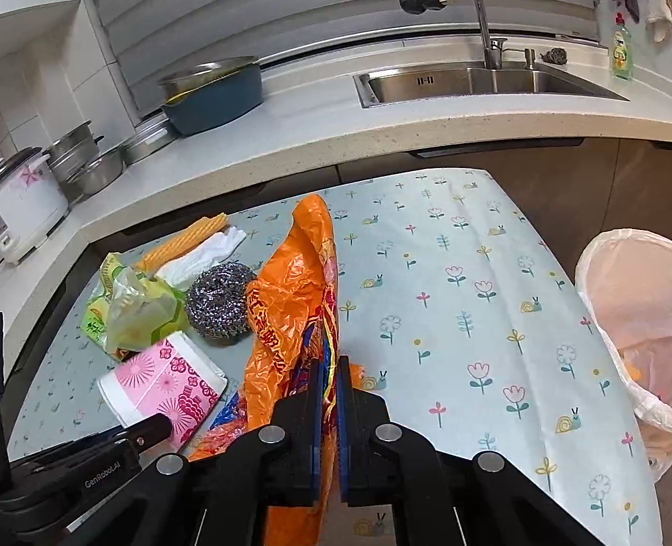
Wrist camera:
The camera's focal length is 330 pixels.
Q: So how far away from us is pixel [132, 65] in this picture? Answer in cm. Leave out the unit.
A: 79.0
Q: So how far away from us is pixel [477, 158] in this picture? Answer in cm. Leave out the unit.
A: 43.3
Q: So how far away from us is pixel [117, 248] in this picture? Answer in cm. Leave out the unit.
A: 53.4
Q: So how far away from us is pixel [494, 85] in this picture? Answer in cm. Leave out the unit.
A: 72.4
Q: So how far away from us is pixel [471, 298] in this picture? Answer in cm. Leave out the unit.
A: 24.7
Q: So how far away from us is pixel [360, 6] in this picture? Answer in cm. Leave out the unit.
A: 72.6
